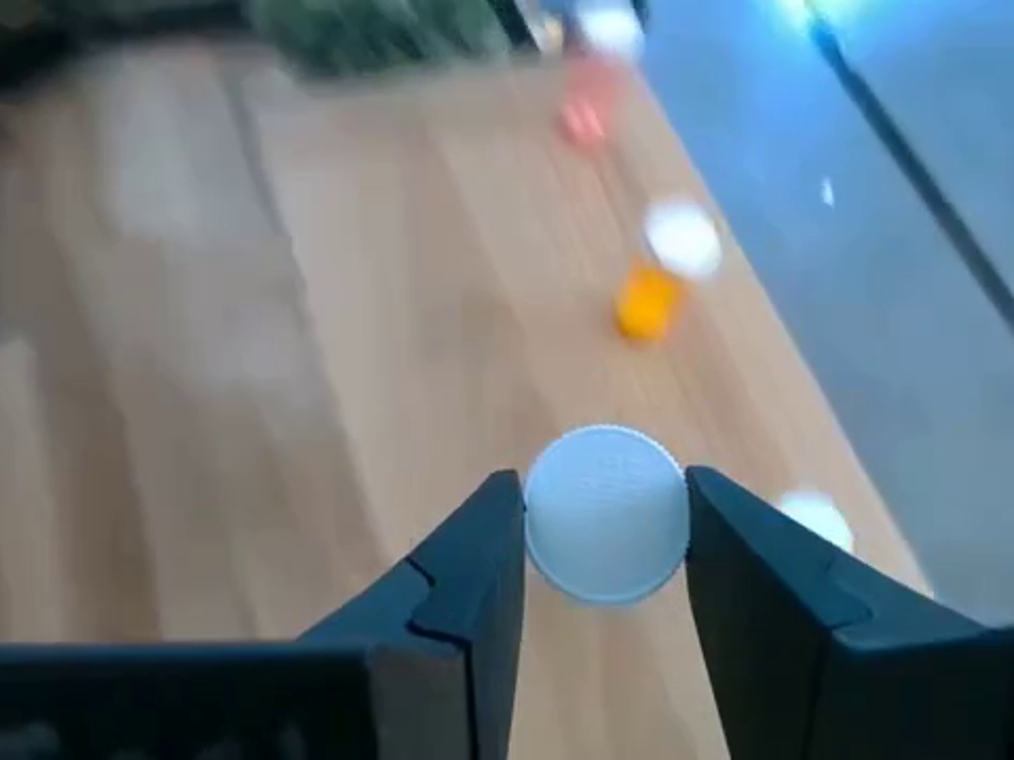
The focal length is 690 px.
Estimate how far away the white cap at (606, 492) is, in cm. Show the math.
Actual size ≈ 2.5 cm
Edges: (606, 425), (606, 604)
Size in the image = 604 − 425 = 179 px
Distance from the camera = focal length × actual size ÷ size in the image = 690 × 2.5 ÷ 179 = 9.6 cm
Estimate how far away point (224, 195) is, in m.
0.458
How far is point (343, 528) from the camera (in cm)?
38.7
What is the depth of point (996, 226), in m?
1.620
